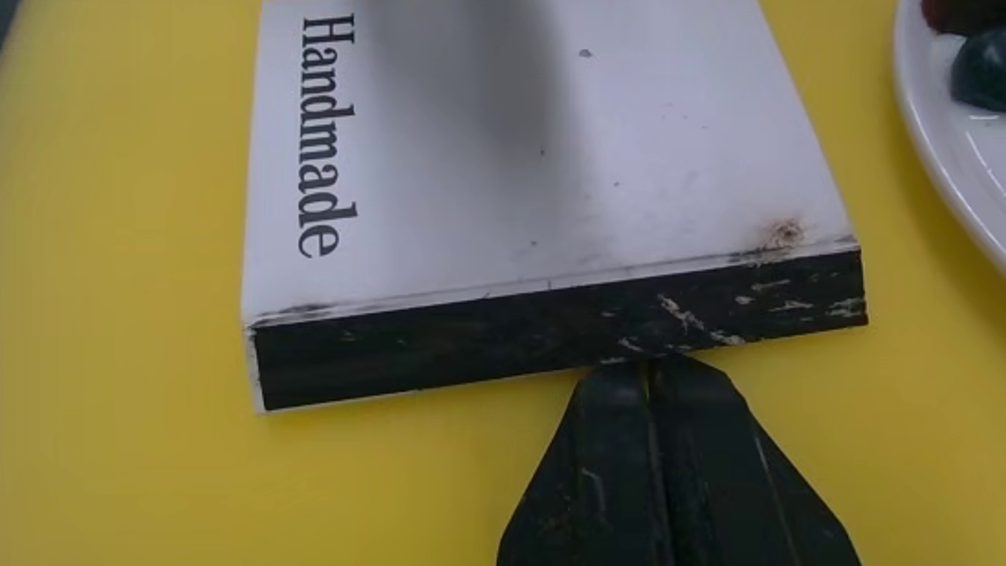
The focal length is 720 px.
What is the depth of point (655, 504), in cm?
6.7
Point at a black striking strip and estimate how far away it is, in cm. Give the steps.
Position in the image: (550, 334)
Edges: (257, 363), (861, 279)
Apparent size = √((861 − 257)² + (363 − 279)²) = 610 px
Real size ≈ 8.3 cm
Distance from the camera = focal length × real size ÷ apparent size = 720 × 8.3 ÷ 610 = 9.8 cm
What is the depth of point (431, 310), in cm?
9.5
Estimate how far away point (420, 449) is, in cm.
9.2
